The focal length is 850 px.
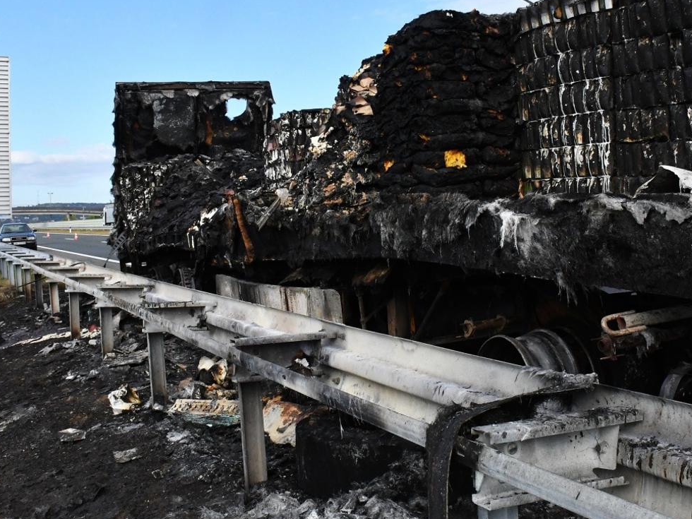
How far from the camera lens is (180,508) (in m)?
4.36

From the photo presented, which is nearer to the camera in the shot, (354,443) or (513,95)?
(354,443)

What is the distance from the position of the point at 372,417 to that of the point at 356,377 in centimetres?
84

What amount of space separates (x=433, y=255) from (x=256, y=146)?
7.07 meters

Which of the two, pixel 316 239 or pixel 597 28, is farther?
pixel 316 239

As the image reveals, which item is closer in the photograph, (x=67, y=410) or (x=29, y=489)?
(x=29, y=489)

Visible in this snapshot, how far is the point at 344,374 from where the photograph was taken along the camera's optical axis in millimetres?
3882

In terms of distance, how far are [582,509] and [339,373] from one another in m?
2.06

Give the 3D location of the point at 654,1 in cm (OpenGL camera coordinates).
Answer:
(153, 128, -416)

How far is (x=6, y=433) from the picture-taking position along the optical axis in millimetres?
6516

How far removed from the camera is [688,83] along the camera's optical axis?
160 inches

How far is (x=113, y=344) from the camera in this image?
8704 mm

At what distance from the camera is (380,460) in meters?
4.08

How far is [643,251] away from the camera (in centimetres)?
320

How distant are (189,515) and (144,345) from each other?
4.82 metres

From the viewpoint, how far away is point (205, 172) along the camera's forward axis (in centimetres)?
986

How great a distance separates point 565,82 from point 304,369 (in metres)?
2.27

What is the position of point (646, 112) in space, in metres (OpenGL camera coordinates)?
(1.54, 0.75, -4.29)

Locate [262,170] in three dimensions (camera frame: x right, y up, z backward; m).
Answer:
(-0.90, 0.96, -9.19)

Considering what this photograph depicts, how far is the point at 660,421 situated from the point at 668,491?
0.22 meters

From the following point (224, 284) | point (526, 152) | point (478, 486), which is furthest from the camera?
point (224, 284)

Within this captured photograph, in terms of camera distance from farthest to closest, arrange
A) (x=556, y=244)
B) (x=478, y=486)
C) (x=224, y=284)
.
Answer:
(x=224, y=284) → (x=556, y=244) → (x=478, y=486)

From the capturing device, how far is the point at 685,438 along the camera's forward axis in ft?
8.25
